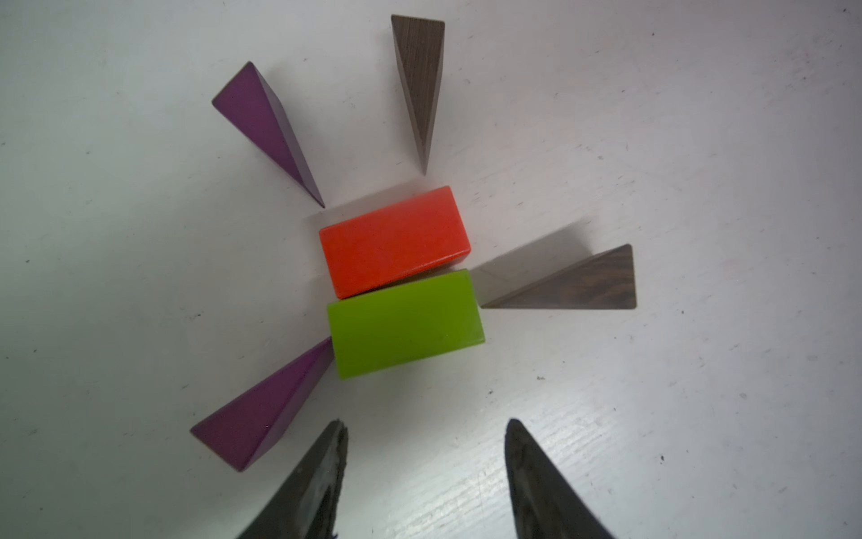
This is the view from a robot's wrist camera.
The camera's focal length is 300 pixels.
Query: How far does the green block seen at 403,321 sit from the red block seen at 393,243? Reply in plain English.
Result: roughly 3 cm
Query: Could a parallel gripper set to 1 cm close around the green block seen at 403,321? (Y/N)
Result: N
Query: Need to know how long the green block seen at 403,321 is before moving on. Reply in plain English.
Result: Maybe 6 cm.
